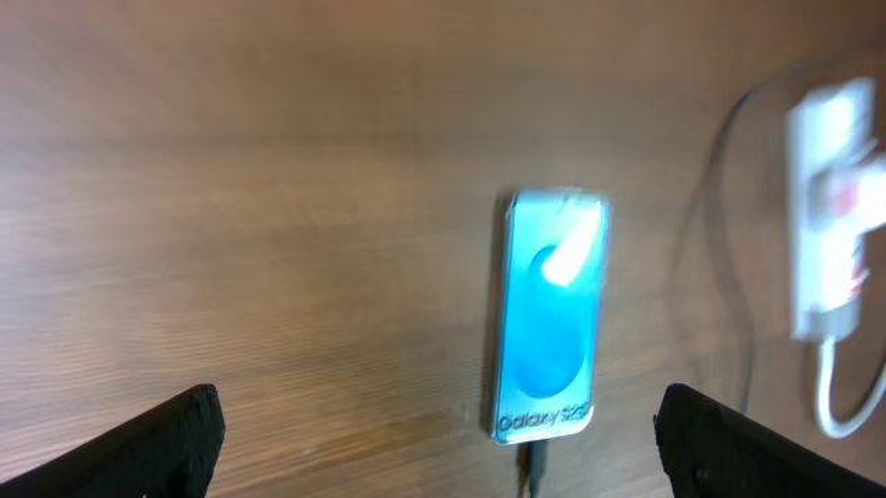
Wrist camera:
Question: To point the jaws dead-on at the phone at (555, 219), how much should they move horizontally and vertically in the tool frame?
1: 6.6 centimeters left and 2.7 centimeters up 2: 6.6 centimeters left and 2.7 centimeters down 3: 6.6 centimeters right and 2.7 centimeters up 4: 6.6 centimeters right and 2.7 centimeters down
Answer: 4: 6.6 centimeters right and 2.7 centimeters down

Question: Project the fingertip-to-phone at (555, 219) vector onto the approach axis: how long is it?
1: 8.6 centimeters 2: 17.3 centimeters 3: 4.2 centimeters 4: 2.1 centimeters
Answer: 2: 17.3 centimeters

